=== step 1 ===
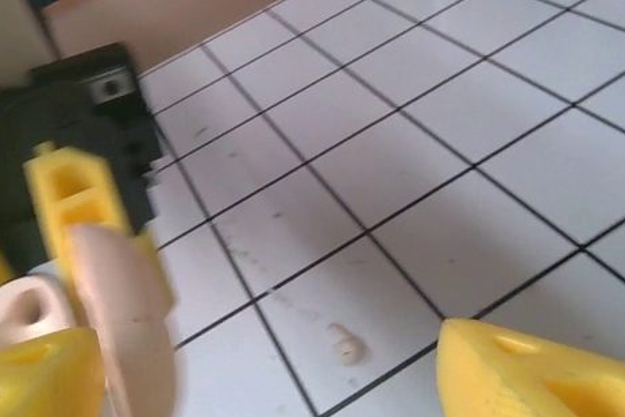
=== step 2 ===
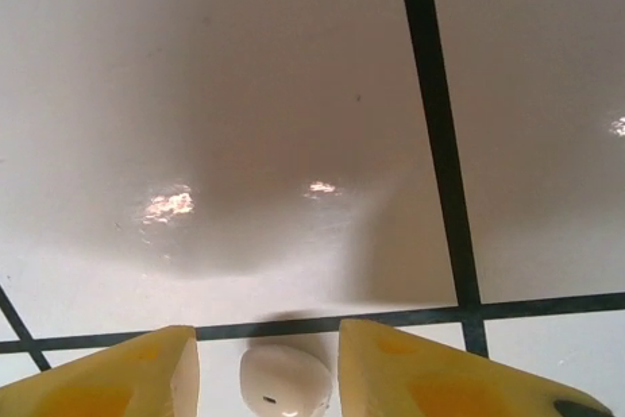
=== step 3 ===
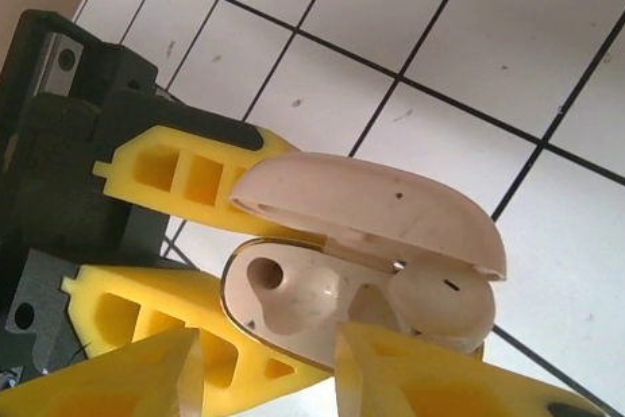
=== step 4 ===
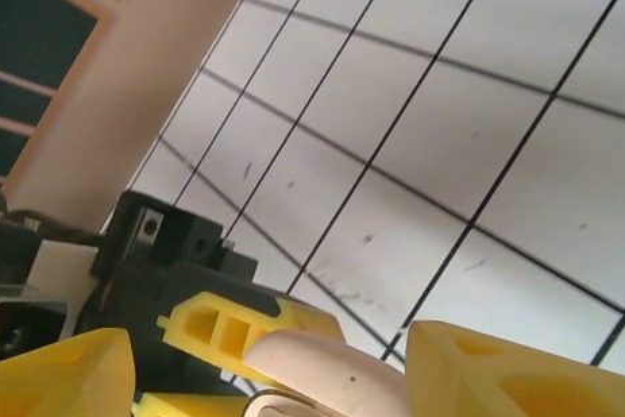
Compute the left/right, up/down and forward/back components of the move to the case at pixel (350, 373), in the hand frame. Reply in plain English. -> Estimate: 20 mm to the right, 28 mm down and 20 mm forward.
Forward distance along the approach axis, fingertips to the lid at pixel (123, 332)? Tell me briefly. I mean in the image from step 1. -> The lid at pixel (123, 332) is 7 mm ahead.
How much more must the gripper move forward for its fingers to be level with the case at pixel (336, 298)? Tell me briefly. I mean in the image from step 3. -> 15 mm in the pointing direction.
